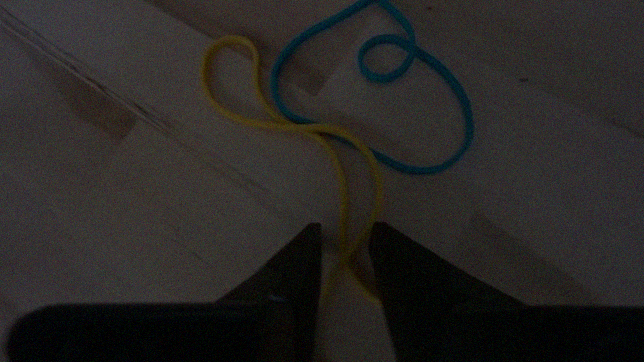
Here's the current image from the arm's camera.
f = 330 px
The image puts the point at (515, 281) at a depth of 9 centimeters.
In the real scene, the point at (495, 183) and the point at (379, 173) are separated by 3 centimeters, point to point.
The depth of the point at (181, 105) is 11 centimeters.
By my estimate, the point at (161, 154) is 11 centimeters from the camera.
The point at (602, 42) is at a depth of 10 centimeters.
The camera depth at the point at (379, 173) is 10 centimeters.
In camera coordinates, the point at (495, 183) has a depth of 10 centimeters.
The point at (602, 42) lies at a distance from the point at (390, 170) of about 8 centimeters.
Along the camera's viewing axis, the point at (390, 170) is 10 centimeters out.
